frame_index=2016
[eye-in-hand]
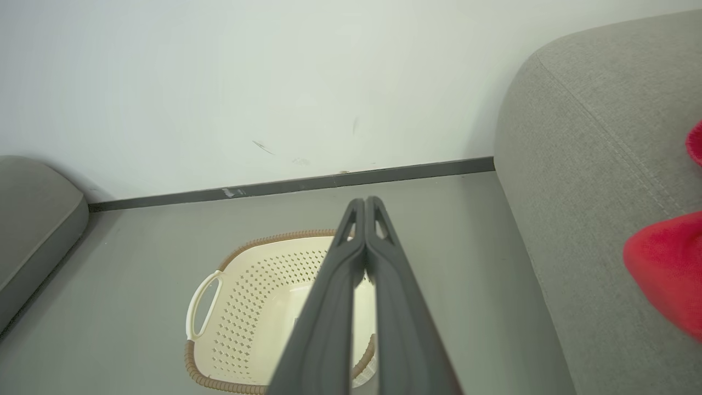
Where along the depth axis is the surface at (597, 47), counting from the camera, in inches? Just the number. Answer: 11.7
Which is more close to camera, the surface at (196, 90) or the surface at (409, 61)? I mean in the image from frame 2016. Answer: surface at (409, 61)
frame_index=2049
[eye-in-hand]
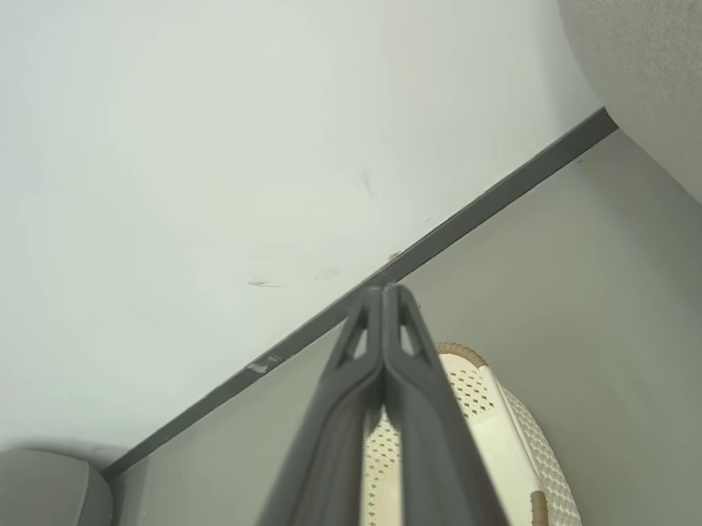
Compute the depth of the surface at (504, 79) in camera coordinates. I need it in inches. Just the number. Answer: 20.7
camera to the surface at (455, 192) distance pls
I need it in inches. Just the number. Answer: 25.2
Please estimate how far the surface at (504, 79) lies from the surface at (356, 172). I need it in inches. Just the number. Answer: 8.1
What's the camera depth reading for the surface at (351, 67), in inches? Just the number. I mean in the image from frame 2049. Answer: 19.8
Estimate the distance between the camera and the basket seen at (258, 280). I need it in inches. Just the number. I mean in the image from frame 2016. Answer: 20.9
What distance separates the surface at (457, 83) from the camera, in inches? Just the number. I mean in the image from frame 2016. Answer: 20.0
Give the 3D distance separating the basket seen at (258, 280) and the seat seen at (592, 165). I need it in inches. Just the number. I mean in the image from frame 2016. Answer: 20.9
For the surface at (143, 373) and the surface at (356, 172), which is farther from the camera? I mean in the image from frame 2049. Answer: surface at (143, 373)
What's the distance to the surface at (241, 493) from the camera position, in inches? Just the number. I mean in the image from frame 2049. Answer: 30.3
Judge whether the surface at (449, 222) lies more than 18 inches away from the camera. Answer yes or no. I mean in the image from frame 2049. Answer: yes
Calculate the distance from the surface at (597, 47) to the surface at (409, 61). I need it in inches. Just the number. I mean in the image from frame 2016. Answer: 10.6
